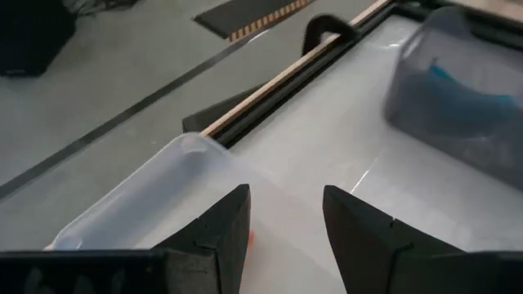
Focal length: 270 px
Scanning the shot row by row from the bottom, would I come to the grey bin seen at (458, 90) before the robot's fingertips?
no
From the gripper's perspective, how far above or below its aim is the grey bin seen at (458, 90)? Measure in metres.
up by 0.025
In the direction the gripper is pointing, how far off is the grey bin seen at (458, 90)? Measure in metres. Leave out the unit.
0.140
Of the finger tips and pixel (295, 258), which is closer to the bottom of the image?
pixel (295, 258)
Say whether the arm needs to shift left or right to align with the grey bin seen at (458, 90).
right
